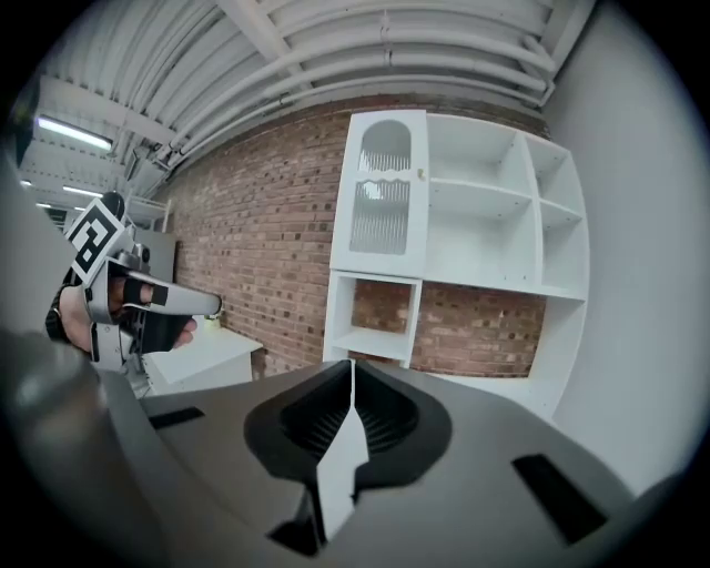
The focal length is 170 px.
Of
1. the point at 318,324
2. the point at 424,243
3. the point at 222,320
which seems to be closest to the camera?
the point at 424,243

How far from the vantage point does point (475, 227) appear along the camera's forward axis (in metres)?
0.63

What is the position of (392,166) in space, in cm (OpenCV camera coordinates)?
(11.6, -37.9, 48.5)

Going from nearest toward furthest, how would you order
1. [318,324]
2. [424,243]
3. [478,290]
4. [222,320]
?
[424,243], [478,290], [318,324], [222,320]

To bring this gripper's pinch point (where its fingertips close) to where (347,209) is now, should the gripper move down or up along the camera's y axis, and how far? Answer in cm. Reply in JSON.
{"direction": "up", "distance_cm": 29.0}

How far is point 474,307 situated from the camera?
2.282 ft

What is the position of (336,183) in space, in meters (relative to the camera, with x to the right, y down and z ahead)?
(-0.117, -0.555, 0.869)

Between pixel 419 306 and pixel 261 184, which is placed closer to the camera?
pixel 419 306

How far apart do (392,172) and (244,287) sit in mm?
1143

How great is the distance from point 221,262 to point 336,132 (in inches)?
50.73

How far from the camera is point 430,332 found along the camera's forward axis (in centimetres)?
74.7

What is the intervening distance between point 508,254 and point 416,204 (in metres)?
0.45

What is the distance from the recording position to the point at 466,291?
70.6 centimetres

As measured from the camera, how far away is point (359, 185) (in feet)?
1.69

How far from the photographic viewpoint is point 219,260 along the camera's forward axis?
3.737ft

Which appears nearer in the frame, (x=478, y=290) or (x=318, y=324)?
(x=478, y=290)

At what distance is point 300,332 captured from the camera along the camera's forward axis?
3.039 ft

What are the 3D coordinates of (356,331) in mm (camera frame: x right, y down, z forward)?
(-2, 215, 696)

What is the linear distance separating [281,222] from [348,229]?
25.98 inches

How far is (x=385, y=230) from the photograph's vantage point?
0.50 metres

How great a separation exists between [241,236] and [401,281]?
118.1 cm

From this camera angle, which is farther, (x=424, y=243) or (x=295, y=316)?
(x=295, y=316)

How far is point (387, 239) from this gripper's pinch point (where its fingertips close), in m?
0.44

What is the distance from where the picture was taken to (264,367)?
39.71 inches

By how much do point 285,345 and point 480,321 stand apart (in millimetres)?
1095

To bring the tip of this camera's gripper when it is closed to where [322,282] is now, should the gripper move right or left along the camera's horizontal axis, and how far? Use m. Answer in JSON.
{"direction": "left", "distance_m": 0.182}

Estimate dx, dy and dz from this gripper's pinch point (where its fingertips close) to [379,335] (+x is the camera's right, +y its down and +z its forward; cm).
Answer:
(10.1, 17.3, 56.0)
